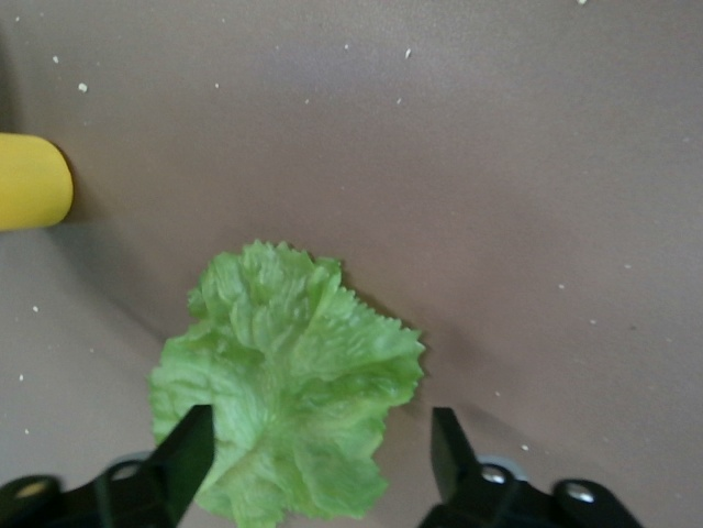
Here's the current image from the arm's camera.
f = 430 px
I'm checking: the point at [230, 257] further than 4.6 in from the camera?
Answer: yes
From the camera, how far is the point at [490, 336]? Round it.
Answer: roughly 15 cm
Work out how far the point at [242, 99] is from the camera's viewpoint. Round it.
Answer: roughly 17 cm
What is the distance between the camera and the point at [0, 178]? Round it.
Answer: roughly 19 cm
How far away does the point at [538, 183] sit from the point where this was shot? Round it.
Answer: roughly 14 cm
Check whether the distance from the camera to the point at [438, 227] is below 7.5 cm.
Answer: no
